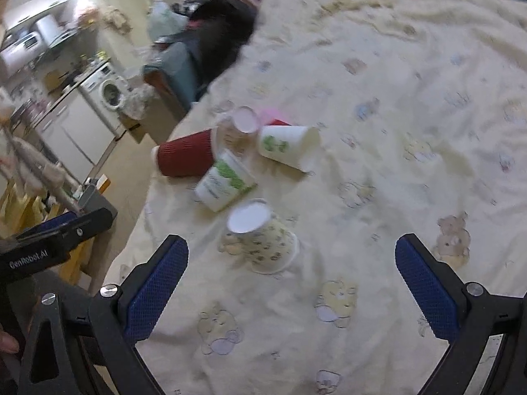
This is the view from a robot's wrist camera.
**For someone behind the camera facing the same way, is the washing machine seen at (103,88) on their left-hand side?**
yes

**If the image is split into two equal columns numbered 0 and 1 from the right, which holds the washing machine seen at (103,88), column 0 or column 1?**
column 1

